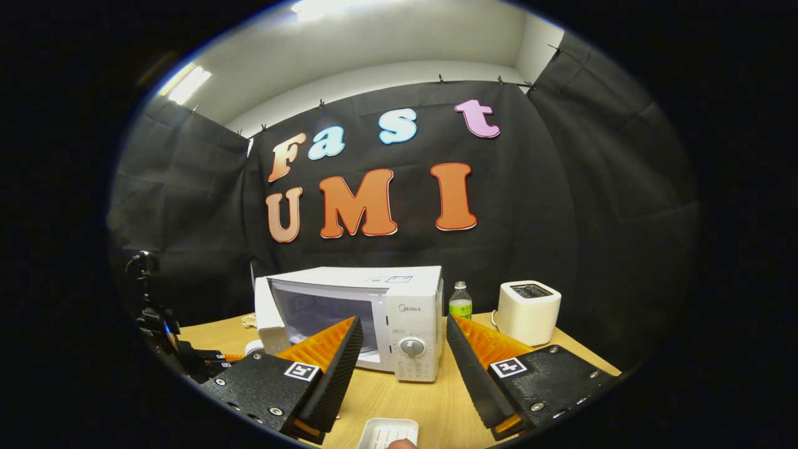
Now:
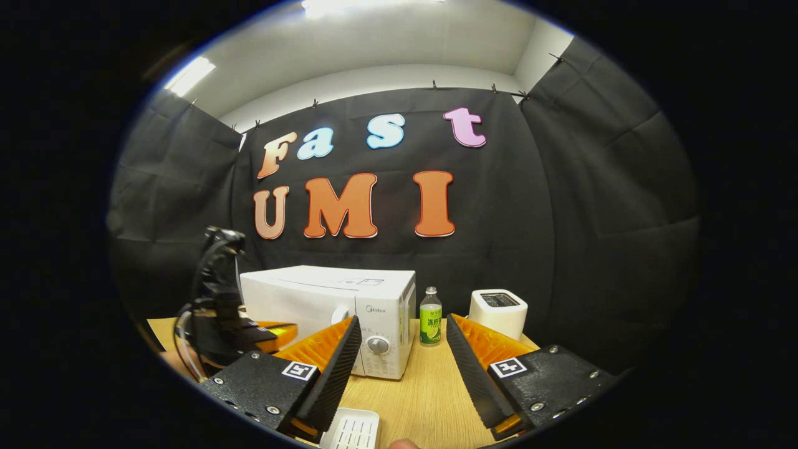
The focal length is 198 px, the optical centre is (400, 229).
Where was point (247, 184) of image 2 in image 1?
[258, 188]
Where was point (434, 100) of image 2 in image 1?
[442, 94]
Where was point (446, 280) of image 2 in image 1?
[471, 275]
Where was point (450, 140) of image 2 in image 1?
[464, 132]
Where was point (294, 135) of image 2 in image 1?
[303, 135]
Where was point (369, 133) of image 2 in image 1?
[381, 129]
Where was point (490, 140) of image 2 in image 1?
[504, 130]
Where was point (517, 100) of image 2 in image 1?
[524, 90]
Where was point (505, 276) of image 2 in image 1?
[531, 267]
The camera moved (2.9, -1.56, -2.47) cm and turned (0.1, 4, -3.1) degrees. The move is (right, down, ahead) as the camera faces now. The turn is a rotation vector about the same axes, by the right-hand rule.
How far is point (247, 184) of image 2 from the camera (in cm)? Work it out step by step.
Same point in image 1: (258, 188)
Lens distortion: too large to triangulate
Estimated depth ≈ 90.0 cm
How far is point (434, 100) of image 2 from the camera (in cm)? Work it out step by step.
Same point in image 1: (442, 94)
Lens distortion: too large to triangulate
Estimated depth ≈ 78.7 cm
